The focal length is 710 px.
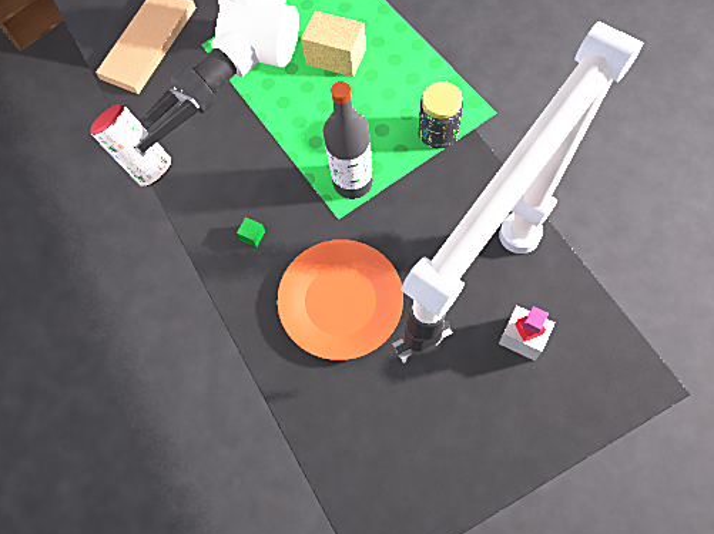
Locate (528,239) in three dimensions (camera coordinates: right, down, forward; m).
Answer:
(0.289, -0.047, 1.240)

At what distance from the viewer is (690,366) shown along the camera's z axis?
1.91 m

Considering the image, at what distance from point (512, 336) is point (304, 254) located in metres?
0.38

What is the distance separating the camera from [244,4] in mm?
1073

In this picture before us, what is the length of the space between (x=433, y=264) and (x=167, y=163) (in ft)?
1.55

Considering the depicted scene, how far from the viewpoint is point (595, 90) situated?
870mm

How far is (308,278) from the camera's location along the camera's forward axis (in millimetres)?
1267

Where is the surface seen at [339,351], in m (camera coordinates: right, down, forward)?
(-0.030, 0.142, 1.209)

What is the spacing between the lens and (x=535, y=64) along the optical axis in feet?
7.38

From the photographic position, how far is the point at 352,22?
1.36 metres

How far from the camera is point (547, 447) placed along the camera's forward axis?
1.15 meters

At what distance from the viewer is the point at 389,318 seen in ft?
4.02

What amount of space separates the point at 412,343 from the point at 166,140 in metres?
0.70

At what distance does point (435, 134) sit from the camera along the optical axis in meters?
1.30

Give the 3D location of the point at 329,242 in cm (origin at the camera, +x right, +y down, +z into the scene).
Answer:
(-5.0, -4.4, 127.4)
